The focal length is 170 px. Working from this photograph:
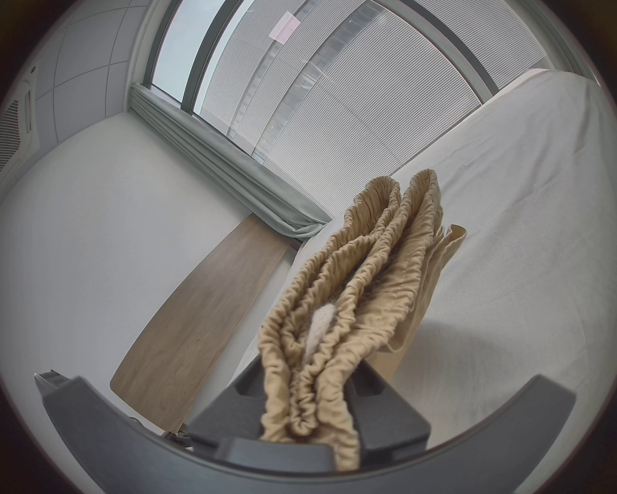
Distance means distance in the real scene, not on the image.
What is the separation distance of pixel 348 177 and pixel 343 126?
0.326 meters

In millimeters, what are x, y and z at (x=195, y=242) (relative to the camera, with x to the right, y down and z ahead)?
(-713, -31, 938)

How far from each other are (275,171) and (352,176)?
579 mm

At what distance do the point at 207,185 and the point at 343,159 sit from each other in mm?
1061

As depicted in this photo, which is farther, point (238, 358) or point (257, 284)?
point (257, 284)

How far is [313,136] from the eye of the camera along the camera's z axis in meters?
0.948

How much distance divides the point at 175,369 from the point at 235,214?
106.3 cm

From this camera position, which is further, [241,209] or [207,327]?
[241,209]

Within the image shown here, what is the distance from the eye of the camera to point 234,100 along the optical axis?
90.9 centimetres

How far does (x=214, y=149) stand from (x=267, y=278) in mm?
1004

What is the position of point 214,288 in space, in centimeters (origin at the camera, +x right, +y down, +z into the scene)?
(-53.0, 23.4, 85.2)

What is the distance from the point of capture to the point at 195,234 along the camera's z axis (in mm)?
962

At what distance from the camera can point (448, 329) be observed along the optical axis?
0.184 m

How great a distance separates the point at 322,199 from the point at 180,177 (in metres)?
1.150

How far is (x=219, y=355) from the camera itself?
2.278ft

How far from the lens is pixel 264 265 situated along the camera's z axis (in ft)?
3.618

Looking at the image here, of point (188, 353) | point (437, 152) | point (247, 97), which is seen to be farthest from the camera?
point (247, 97)

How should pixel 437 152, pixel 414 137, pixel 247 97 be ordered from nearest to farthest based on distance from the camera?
pixel 437 152 < pixel 414 137 < pixel 247 97

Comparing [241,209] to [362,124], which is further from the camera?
[241,209]

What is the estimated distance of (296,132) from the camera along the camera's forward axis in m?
0.963

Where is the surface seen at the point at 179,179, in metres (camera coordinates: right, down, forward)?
(-1.004, -0.526, 1.043)

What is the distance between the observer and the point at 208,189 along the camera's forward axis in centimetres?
116.7

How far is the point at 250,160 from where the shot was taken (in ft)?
3.453
